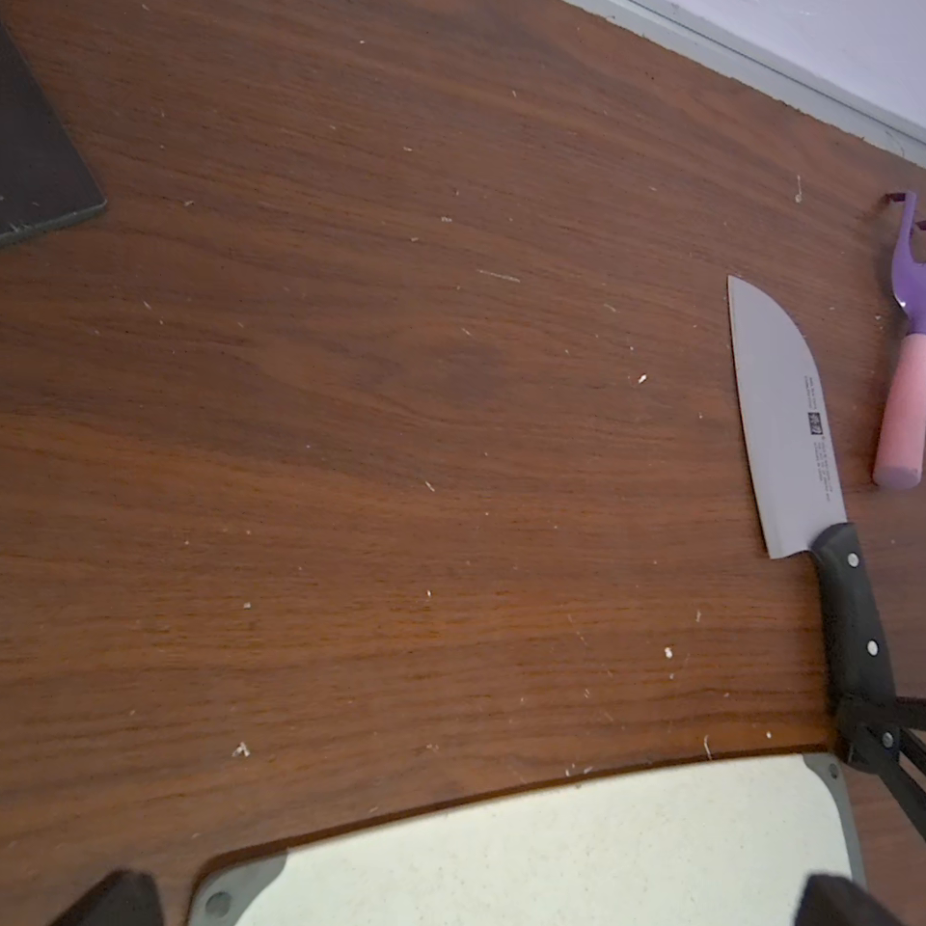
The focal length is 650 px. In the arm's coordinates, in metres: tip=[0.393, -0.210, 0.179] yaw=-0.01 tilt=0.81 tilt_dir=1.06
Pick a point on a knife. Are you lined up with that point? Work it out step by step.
Knife: pixel (802, 494)
Spot straight below the gripper: (277, 748)
Gap right in the image ≈ 0.288 m
Gap up in the image ≈ 0.116 m
Image right, in the arm's axes = (cos(yaw), sin(yaw)) = (cos(-0.01), sin(-0.01)) = (1.000, -0.010)
Image up, in the arm's axes = (-sin(yaw), cos(yaw)) = (0.010, 1.000)
Move = gap right × image right + gap up × image up = 0.288 × (1.000, -0.010) + 0.116 × (0.010, 1.000) = (0.289, 0.113) m
Goal = tip + move = (0.393, -0.210) + (0.289, 0.113) = (0.682, -0.097) m
Distance to move = √(0.289² + 0.113²) = 0.310 m
Lined up (within 0.02 m)? 0.310 ≥ 0.02, so no
